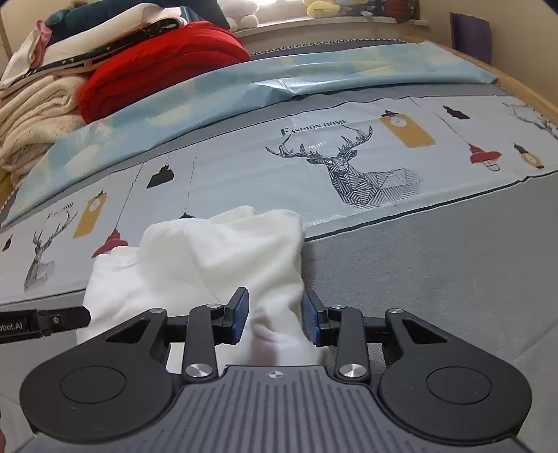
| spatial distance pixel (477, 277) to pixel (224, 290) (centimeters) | 24.6 |
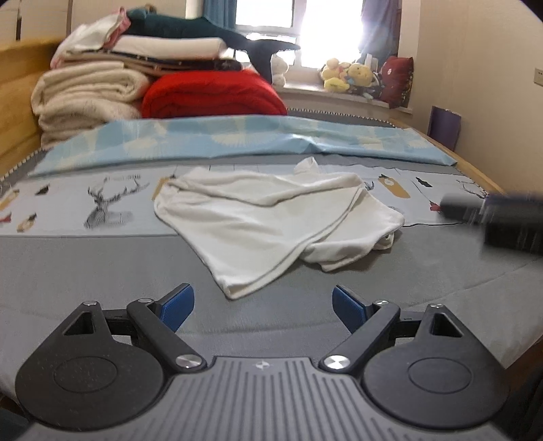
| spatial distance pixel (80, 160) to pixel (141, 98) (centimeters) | 36.6 |
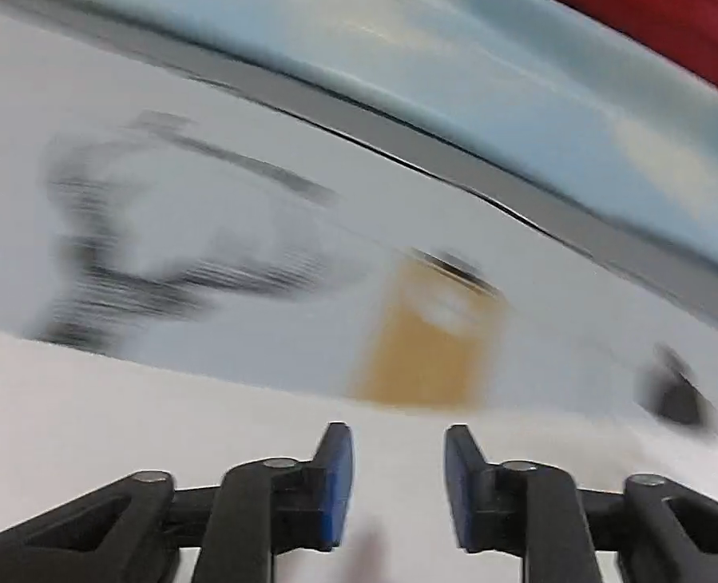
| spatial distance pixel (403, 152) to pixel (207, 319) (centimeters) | 21.1 |
